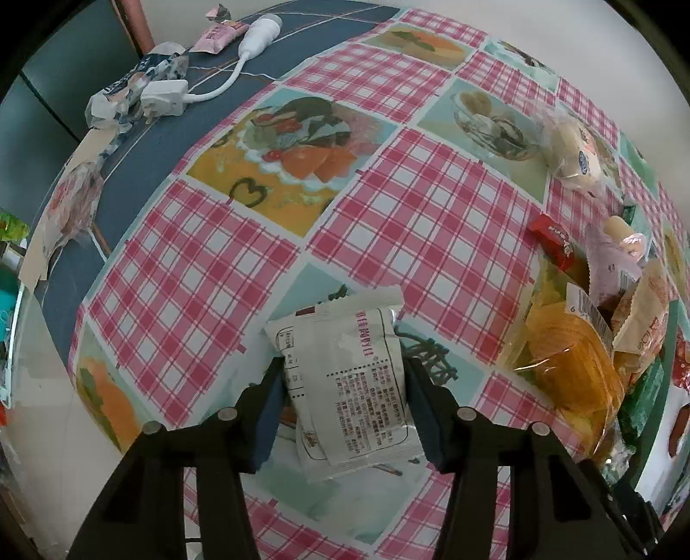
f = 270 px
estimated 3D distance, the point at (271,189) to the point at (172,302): 9 centimeters
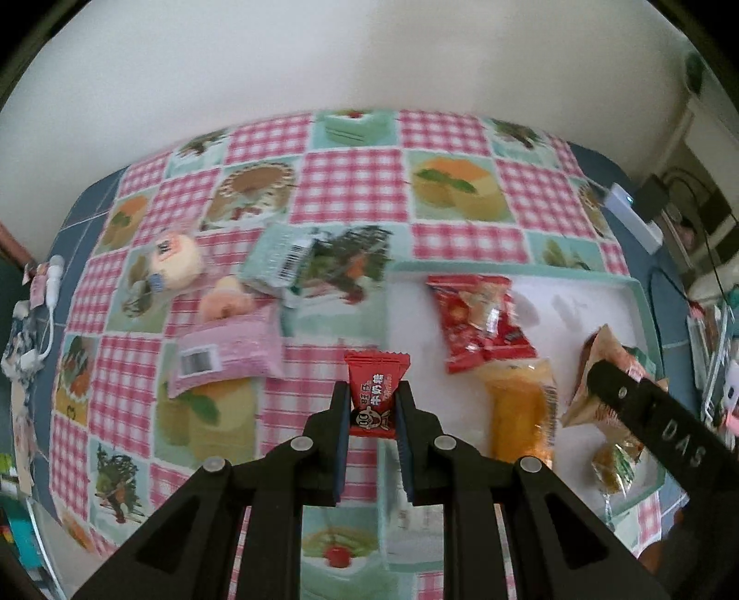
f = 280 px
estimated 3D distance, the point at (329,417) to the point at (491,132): 42 centimeters
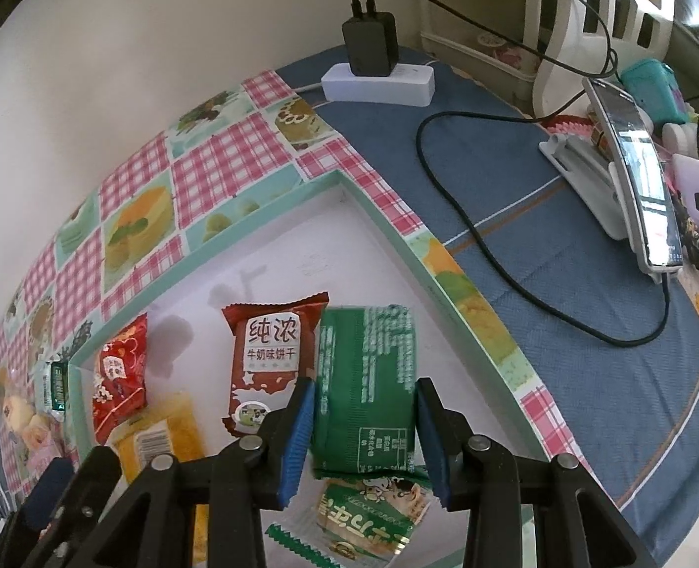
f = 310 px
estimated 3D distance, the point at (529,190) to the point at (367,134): 15 centimeters
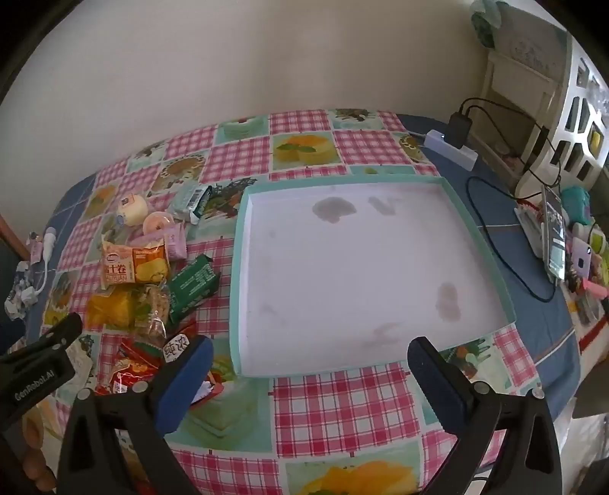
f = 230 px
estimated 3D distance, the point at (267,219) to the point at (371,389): 23 centimeters
